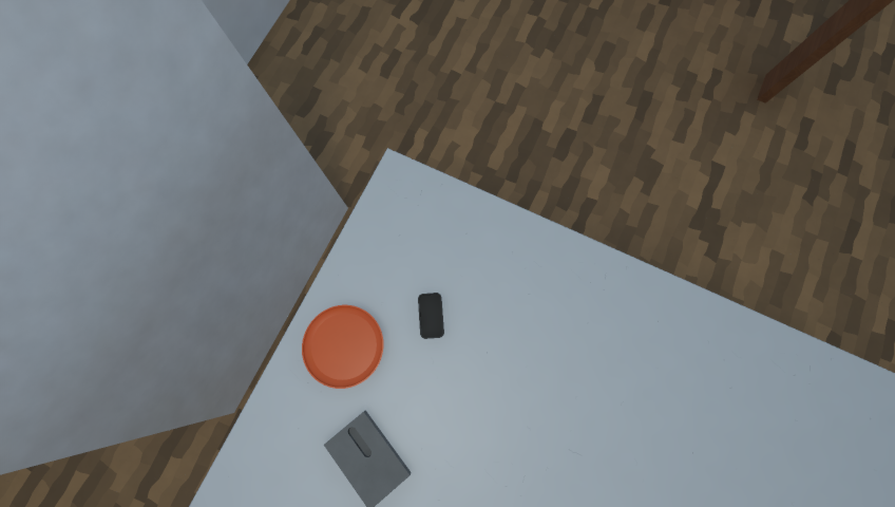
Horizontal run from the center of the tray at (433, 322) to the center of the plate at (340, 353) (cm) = 15.8
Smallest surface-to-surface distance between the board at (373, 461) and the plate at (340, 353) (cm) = 4.3
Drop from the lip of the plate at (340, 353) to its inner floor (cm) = 1.0
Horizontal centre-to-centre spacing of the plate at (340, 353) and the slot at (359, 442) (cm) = 15.5
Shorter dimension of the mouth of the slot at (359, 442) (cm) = 1.3
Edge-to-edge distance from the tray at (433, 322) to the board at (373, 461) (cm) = 15.0
